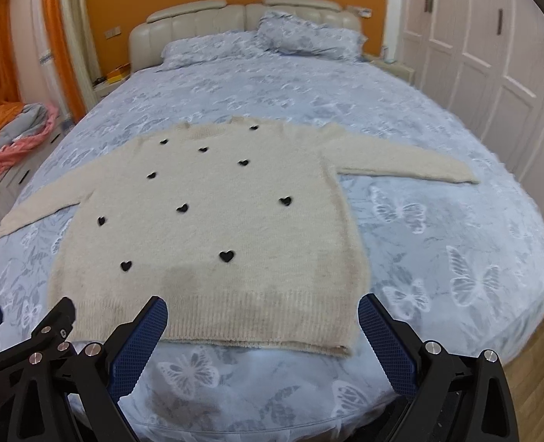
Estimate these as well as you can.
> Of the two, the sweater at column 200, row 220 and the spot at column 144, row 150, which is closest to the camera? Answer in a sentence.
Of the sweater at column 200, row 220 and the spot at column 144, row 150, nearest the camera position is the sweater at column 200, row 220.
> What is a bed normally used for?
It is used for sleeping or resting on.
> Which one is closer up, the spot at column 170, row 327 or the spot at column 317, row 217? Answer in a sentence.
Depth-wise, of the spot at column 170, row 327 and the spot at column 317, row 217, the nearer is the spot at column 170, row 327.
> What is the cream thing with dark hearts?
A long-sleeved top
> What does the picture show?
A cream long-sleeved top with small dark hearts is spread out on a bed, with black gripper parts in the foreground.
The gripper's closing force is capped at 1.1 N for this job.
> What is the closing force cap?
The closing force is capped at 1.1 N.
